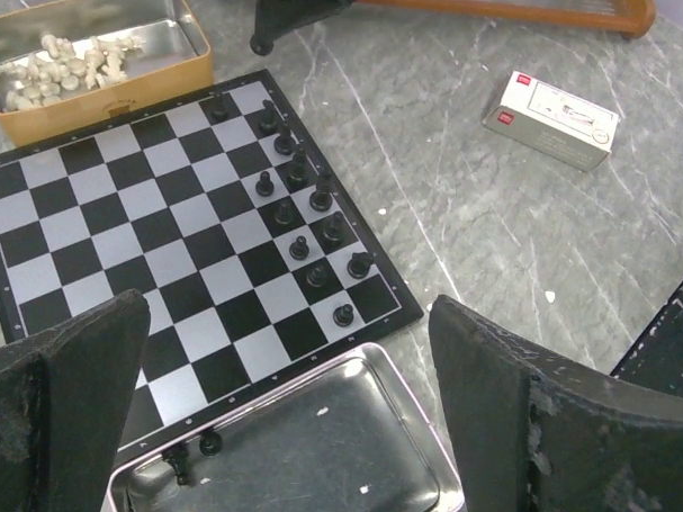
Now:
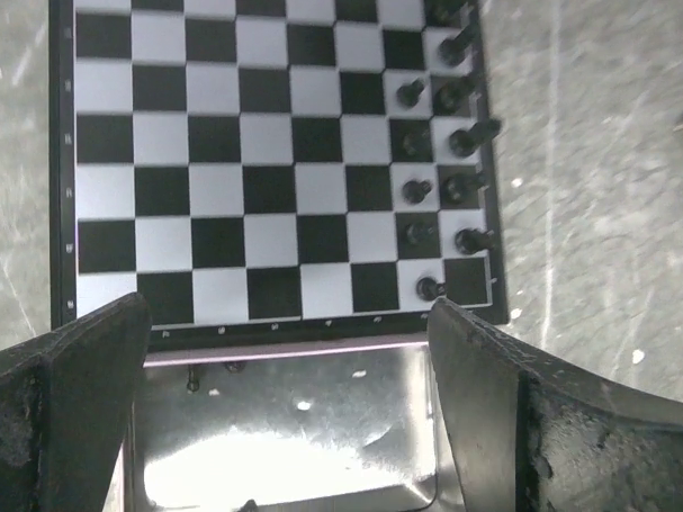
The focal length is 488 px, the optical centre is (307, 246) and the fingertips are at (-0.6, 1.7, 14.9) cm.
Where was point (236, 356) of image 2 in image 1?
[206, 427]
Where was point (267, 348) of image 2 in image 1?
[231, 413]
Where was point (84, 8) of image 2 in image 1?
[4, 232]
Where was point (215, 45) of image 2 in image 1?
[109, 216]
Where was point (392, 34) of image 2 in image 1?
[234, 152]
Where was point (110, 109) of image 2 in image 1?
[44, 292]
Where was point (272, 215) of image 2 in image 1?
[196, 315]
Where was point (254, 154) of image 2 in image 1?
[165, 277]
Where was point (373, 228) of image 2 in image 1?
[280, 291]
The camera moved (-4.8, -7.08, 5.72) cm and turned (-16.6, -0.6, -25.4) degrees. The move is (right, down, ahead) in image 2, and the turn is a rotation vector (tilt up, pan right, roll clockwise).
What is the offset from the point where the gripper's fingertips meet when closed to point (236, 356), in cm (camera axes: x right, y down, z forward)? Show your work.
Match in image 1: (206, 427)
Lens distortion: small
Corrected for the turn = (206, 427) rotated by (16.6, 0.6, 25.4) degrees = (181, 227)
Parallax in y = 227 - 356 = -129 px
Pixels from centre = 227 - 246 = -19 px
Depth = (focal length × move down - pixels from centre × move ahead) / parallax = (488 × (-7.08) - (-19) × 5.72) / (-129) = (-3455.04 - (-108.68)) / (-129) = -3346.36 / (-129) = 25.9 cm
Right of the camera = (x - centre x) × depth / focal length = (236 - 307) × 25.9 / 488 = -3.8 cm
Down from the camera = (y - centre y) × depth / focal length = (356 - 246) × 25.9 / 488 = 5.8 cm
Offset = (right, down, depth) - fingertips = (-3.8, 5.8, 25.9) - (-0.6, 1.7, 14.9) = (-3.2, 4.1, 11.0) cm
If I closed now, would that point be between the fingertips? no
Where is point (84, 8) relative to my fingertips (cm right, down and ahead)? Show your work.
Match in image 1: (4, 232)
Lens distortion: small
Corrected for the turn = (4, 232) rotated by (16.6, 0.6, 25.4) degrees = (54, -53)
Parallax in y = -53 - 8 = -61 px
Pixels from centre = -53 - 246 = -299 px
Depth = (focal length × move down - pixels from centre × move ahead) / parallax = (488 × (-7.08) - (-299) × 5.72) / (-61) = (-3455.04 - (-1710.28)) / (-61) = -1744.76 / (-61) = 28.6 cm
Right of the camera ≈ -13.2 cm
Down from the camera ≈ -14.2 cm
Offset = (right, down, depth) - fingertips = (-13.2, -14.2, 28.6) - (-0.6, 1.7, 14.9) = (-12.6, -15.9, 13.7) cm
If I closed now, would that point be between the fingertips? no
